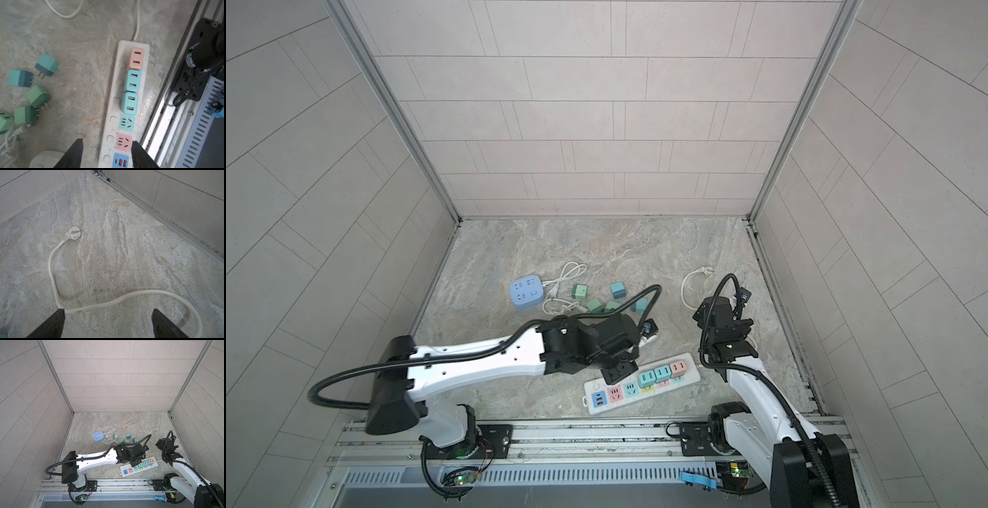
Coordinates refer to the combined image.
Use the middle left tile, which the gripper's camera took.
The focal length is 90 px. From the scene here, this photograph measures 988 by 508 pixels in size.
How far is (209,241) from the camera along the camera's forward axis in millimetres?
249

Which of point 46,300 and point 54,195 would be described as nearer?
point 46,300

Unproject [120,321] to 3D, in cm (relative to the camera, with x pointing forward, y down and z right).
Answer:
(16.3, 11.2, 1.5)

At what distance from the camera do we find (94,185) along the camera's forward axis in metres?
0.366

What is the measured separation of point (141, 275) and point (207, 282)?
111 millimetres

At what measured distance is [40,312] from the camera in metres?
0.182

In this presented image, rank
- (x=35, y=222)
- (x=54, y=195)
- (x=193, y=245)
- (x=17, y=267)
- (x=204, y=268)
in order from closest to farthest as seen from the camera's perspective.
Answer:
(x=204, y=268), (x=193, y=245), (x=17, y=267), (x=35, y=222), (x=54, y=195)

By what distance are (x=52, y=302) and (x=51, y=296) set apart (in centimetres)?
1.2

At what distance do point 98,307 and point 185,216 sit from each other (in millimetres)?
300

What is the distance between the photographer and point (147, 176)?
301mm

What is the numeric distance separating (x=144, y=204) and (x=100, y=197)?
15.7 centimetres

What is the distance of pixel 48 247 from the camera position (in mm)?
258

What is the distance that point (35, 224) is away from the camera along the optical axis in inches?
12.32

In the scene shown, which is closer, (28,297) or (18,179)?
(28,297)

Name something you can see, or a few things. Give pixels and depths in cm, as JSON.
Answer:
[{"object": "white wall plug", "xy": [74, 234], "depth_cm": 24.5}]

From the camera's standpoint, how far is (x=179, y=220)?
285 millimetres

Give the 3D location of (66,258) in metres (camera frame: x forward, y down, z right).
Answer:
(0.235, 0.012, -0.118)

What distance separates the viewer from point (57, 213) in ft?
1.051
